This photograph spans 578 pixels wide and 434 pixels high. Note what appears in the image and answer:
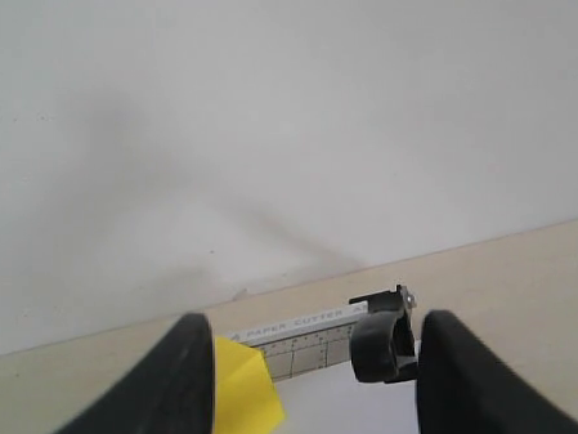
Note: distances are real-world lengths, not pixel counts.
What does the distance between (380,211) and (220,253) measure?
0.184 metres

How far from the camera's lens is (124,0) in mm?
588

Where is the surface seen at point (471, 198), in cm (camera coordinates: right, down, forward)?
(19.1, -1.9, 65.4)

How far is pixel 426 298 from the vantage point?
618 mm

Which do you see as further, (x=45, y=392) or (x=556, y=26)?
(x=45, y=392)

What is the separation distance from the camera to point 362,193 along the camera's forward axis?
0.662 metres

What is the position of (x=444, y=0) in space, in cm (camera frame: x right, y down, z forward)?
(14.1, -19.5, 56.0)

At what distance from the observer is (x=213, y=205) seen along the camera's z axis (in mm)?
685

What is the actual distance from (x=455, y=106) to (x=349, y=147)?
4.38 inches

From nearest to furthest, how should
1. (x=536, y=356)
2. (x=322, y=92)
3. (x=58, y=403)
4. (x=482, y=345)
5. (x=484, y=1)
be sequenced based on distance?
(x=482, y=345), (x=536, y=356), (x=484, y=1), (x=322, y=92), (x=58, y=403)

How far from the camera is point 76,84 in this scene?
0.633 meters

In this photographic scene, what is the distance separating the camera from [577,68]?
1.901ft

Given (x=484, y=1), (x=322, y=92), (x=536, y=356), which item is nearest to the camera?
(x=536, y=356)

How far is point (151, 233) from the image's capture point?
2.329 ft

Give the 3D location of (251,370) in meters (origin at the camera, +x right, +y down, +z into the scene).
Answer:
(-0.026, 0.107, 0.453)

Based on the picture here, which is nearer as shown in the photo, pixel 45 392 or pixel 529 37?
pixel 529 37

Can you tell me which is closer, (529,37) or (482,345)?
(482,345)

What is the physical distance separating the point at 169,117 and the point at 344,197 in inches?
7.77

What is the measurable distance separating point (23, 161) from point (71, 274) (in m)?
0.143

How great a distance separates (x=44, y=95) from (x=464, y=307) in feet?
1.499

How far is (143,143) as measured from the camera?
658 mm

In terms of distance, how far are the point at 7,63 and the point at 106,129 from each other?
0.109 meters

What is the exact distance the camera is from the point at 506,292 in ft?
1.916
